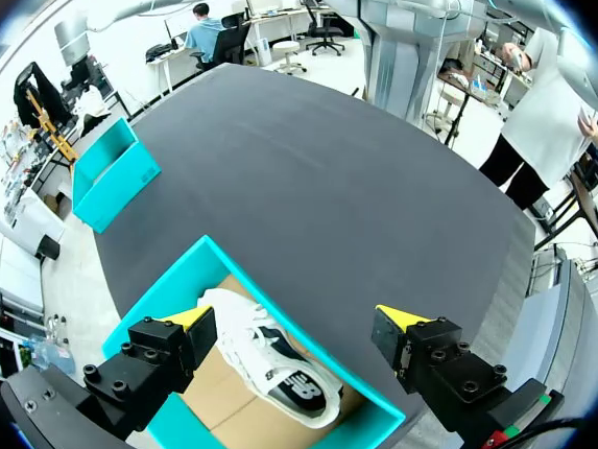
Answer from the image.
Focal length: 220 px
(1) Where along the depth axis is the spot at pixel (398, 192), counting from the camera?
[A] 947 millimetres
[B] 3714 millimetres
[C] 479 millimetres
[D] 1876 millimetres
Solution: [C] 479 millimetres
(2) Measure how far the spot at pixel (307, 376) and the spot at pixel (413, 197) are from each other.
[A] 205 millimetres
[B] 435 millimetres
Solution: [B] 435 millimetres
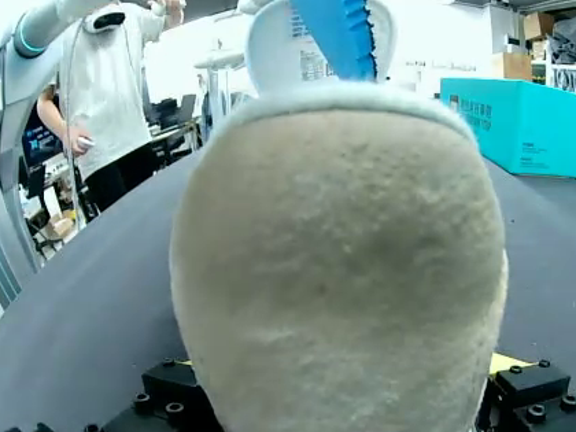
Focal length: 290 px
(3) Where along the depth axis is the spot at pixel (408, 113), counting from the camera?
[A] 15 millimetres
[B] 47 millimetres
[C] 27 millimetres
Solution: [B] 47 millimetres
(4) Measure how far the spot at pixel (339, 364) and the spot at pixel (509, 335) are from each other.
[A] 127 millimetres
[B] 243 millimetres
Solution: [A] 127 millimetres
